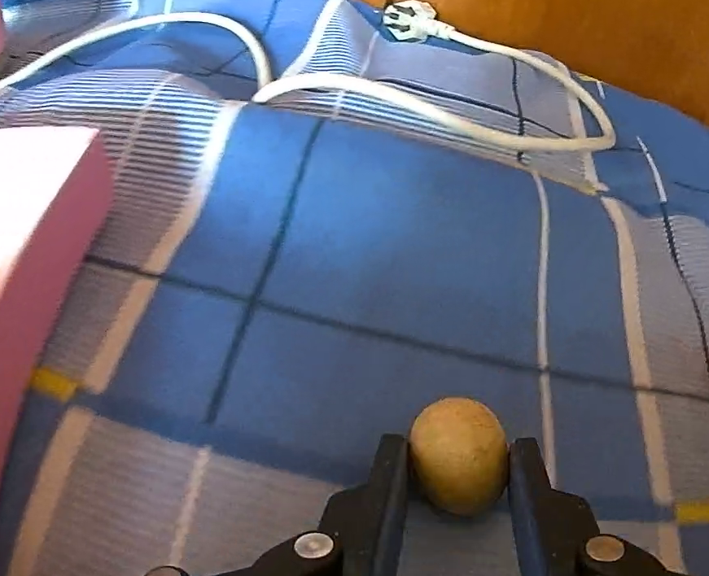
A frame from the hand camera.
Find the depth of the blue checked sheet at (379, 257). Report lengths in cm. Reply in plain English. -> The estimated depth of the blue checked sheet at (379, 257) from the camera is 17.3 cm.
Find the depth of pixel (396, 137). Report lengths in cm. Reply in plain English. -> The estimated depth of pixel (396, 137) from the camera is 20.4 cm.
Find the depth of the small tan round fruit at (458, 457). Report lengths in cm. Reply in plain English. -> The estimated depth of the small tan round fruit at (458, 457) from the camera is 10.5 cm.
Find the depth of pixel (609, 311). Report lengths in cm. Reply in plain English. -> The estimated depth of pixel (609, 311) from the camera is 17.2 cm.
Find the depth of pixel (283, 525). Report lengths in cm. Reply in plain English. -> The estimated depth of pixel (283, 525) from the camera is 11.1 cm.
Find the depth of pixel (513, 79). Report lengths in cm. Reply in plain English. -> The estimated depth of pixel (513, 79) from the camera is 27.0 cm.
